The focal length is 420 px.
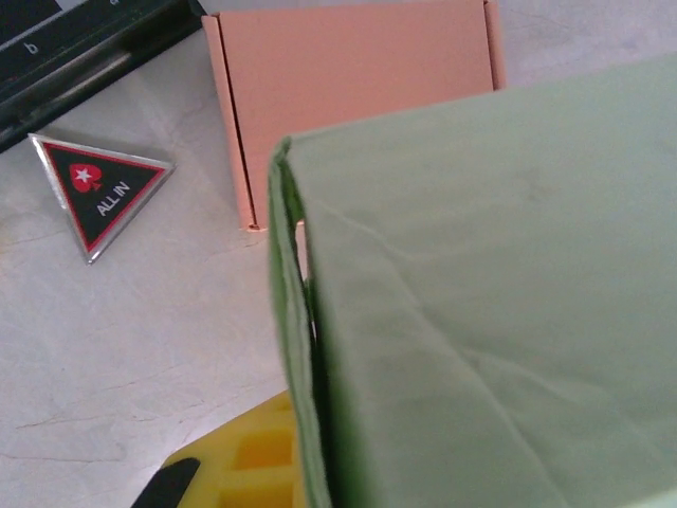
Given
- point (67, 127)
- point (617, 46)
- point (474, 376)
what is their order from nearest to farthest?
point (474, 376)
point (67, 127)
point (617, 46)

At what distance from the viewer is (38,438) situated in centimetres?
22.2

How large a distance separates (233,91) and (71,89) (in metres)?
0.085

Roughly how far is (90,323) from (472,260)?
0.719 ft

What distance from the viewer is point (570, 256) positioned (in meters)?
0.077

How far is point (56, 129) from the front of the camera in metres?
0.213

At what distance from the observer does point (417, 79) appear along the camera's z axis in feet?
0.704

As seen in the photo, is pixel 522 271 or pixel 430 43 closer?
pixel 522 271

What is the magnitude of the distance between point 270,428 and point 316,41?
0.185 metres

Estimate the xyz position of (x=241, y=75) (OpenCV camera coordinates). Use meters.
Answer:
(-0.042, -0.084, 0.194)

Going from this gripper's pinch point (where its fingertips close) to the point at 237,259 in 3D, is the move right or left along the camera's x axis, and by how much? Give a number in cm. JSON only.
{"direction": "left", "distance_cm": 5.6}

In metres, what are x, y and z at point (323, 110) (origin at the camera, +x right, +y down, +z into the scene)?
(-0.005, -0.071, 0.204)

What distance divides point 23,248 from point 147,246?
0.060 m

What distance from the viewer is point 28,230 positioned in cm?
21.3

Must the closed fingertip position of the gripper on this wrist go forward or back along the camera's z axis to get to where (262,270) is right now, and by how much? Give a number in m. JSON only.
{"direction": "forward", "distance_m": 0.152}

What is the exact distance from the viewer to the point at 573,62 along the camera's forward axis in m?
0.286

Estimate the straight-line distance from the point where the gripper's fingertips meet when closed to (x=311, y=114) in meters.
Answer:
0.152

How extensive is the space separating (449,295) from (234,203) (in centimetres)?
18.7

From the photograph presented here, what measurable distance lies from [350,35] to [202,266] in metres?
0.145

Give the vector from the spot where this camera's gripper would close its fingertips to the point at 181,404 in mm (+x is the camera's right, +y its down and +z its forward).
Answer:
(-88, 51, 146)

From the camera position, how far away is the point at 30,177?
212 mm

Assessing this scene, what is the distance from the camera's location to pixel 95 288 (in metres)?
0.223

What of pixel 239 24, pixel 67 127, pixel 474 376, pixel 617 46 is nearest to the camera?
pixel 474 376

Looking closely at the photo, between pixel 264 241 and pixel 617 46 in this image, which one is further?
pixel 617 46

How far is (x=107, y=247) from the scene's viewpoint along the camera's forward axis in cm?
22.1

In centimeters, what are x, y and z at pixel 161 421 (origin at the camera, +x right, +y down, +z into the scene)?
(-9.8, 9.5, 23.7)
